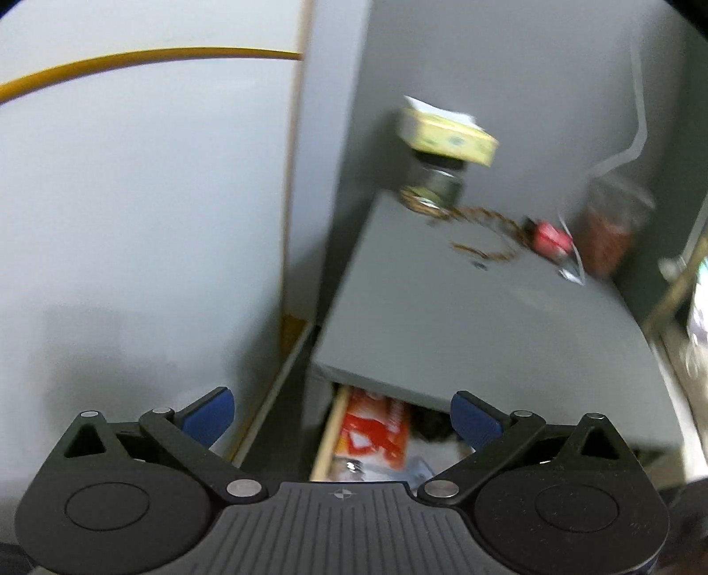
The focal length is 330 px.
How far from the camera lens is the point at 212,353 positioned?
14.37 inches

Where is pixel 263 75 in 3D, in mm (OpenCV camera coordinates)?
(-82, -234, 257)

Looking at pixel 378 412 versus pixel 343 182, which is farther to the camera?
pixel 343 182

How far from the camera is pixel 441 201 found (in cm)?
47.8

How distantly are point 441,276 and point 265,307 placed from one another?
0.886ft

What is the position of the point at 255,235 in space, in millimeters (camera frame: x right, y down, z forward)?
(-111, -92, 386)

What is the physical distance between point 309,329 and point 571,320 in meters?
0.572

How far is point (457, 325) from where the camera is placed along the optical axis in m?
0.318

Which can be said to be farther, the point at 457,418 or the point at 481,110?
the point at 481,110

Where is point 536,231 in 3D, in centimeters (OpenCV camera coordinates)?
(31.2, -12.8, 45.5)

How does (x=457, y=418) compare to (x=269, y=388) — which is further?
(x=269, y=388)

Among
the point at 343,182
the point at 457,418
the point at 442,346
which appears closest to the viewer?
the point at 457,418

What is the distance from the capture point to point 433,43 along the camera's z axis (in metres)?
0.389

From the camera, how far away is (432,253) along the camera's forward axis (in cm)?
41.9

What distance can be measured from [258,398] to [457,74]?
680 millimetres

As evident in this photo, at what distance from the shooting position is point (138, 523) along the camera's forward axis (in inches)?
1.57

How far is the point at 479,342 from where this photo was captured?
306mm

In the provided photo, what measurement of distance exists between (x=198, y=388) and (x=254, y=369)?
0.173 meters

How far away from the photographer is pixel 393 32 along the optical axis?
0.392 m

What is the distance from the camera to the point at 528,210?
0.528 m

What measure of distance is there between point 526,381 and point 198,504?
306mm

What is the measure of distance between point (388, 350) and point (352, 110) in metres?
0.437

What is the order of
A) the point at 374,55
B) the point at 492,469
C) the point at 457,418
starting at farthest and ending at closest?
the point at 374,55 > the point at 457,418 > the point at 492,469
